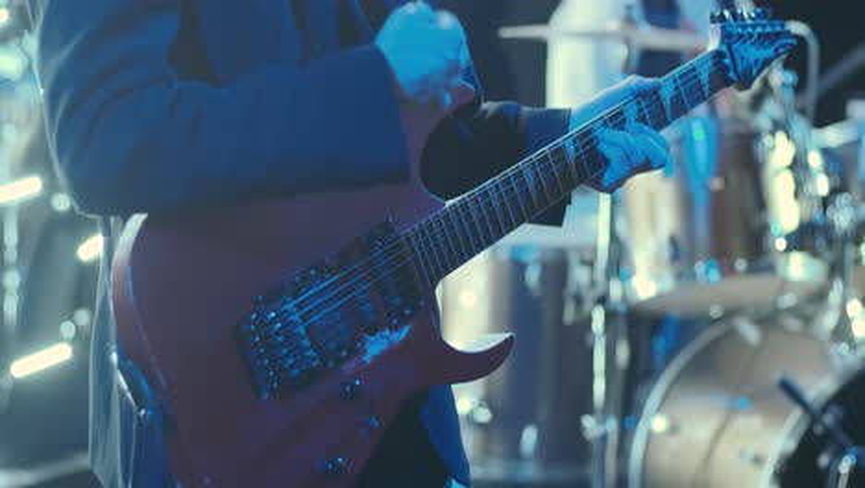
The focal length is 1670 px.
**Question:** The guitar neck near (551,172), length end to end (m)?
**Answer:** 0.42

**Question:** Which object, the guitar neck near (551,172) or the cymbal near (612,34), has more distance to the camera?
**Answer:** cymbal

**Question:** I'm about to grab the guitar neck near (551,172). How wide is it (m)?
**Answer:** 0.06

